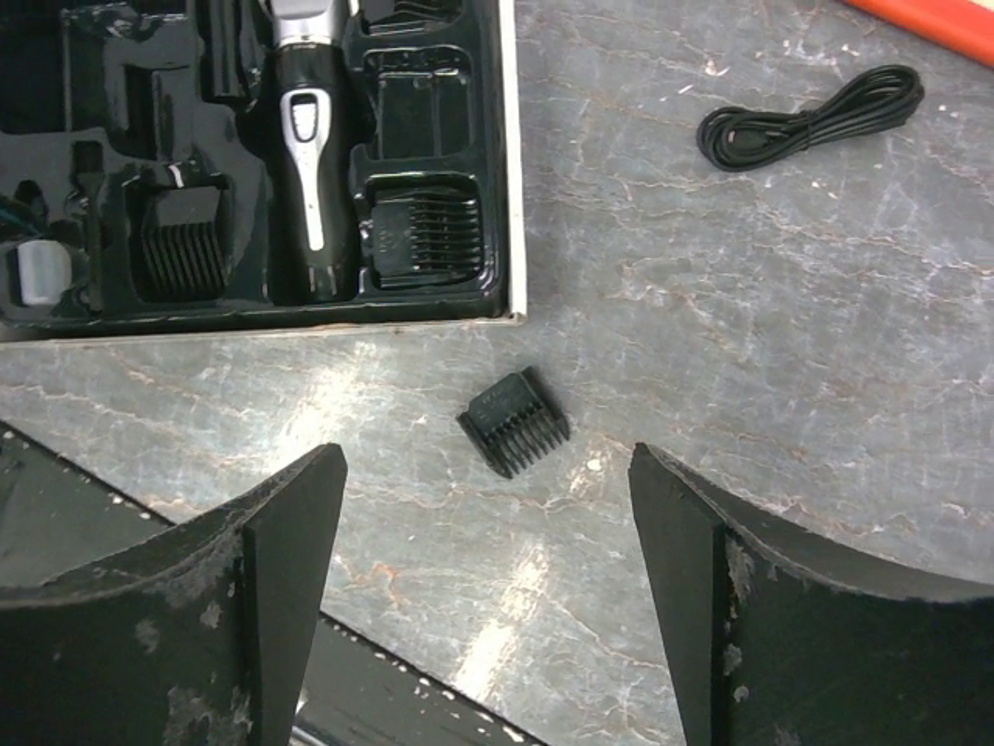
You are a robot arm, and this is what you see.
Operator: Suppose a tracker confused the two and placed the small black brush seen at column 87, row 154 at the black-and-silver clipper seen at column 312, row 76's location. In the image, is its error toward the left or right?
Robot: right
Operator: To slide the small black brush seen at column 87, row 154 toward the black-and-silver clipper seen at column 312, row 76, which way should I push it, right or left, from the camera's view?
Robot: right
